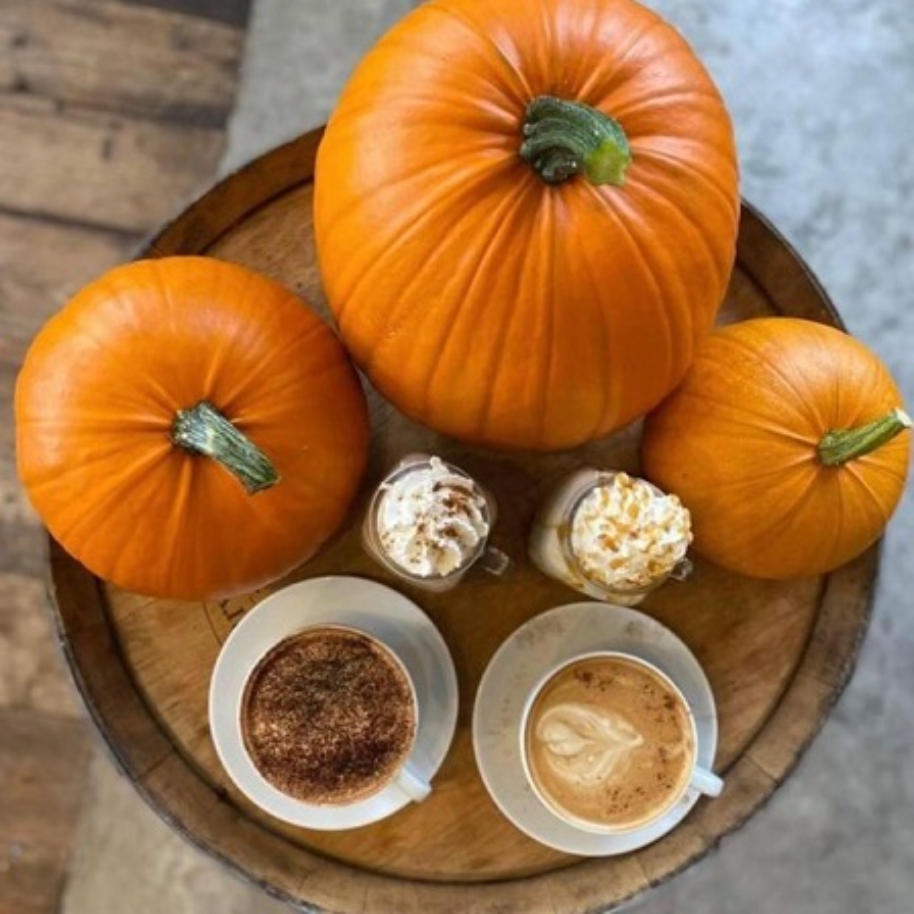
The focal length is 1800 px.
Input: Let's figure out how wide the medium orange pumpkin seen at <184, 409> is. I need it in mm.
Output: 202mm
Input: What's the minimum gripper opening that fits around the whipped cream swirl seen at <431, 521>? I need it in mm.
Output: 65mm
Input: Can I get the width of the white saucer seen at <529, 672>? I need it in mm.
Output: 156mm
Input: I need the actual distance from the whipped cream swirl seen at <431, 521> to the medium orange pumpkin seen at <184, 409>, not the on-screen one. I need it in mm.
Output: 154mm
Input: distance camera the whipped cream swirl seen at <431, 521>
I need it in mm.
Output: 1031mm
